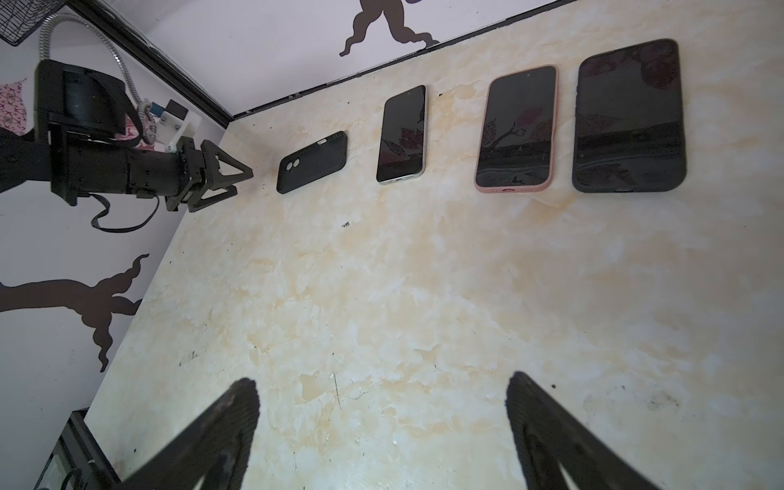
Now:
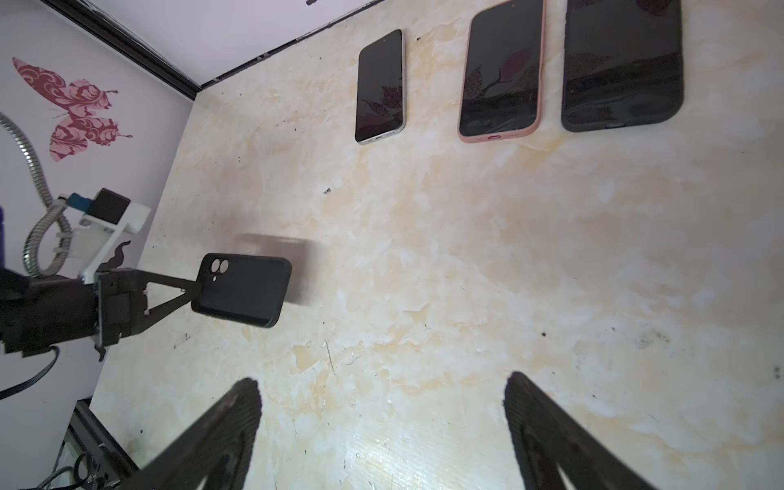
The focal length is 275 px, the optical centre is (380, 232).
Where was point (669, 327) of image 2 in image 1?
[679, 391]
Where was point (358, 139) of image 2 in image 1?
[379, 179]
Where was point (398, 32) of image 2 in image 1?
[422, 87]
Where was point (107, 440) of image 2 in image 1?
[98, 456]
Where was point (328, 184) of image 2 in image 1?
[347, 218]
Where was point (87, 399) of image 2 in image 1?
[83, 411]
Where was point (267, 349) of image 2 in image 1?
[274, 375]
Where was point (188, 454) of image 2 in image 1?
on the gripper
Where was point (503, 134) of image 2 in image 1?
[517, 188]
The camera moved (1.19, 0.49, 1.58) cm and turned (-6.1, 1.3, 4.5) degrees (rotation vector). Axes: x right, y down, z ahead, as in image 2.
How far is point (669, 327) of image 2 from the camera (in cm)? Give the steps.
Same point in image 1: (679, 391)
Lens distortion: small, but non-square pixels can throw off triangulation
Depth: about 17.5 cm
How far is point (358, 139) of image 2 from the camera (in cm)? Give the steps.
Same point in image 1: (379, 179)
Lens distortion: small
With the camera's turn undone = (379, 179) rotated by (6.1, -1.3, -4.5) degrees = (367, 148)
Parallax in x = 367 - 358 = 9 px, too small to triangulate
Depth: about 35.5 cm
